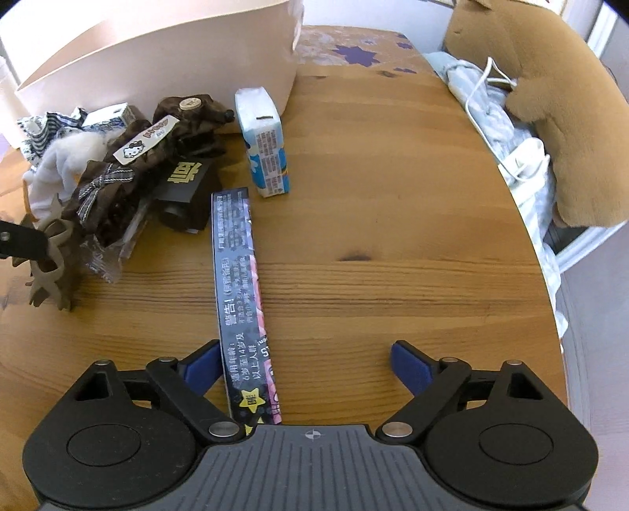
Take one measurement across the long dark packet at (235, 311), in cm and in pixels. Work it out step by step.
Physical size ≈ 2.3 cm
Opposite edges: (217, 314), (261, 307)
Size in pixels = √((261 - 217)² + (314 - 307)²) = 45 px
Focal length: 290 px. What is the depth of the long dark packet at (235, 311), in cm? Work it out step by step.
Depth = focal length · physical size / size in pixels = 290 · 2.3 / 45 = 14.8 cm
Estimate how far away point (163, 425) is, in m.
0.053
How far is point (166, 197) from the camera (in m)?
0.160
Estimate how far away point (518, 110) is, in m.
0.296
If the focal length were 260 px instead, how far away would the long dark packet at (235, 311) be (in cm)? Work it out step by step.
Depth = focal length · physical size / size in pixels = 260 · 2.3 / 45 = 13.3 cm
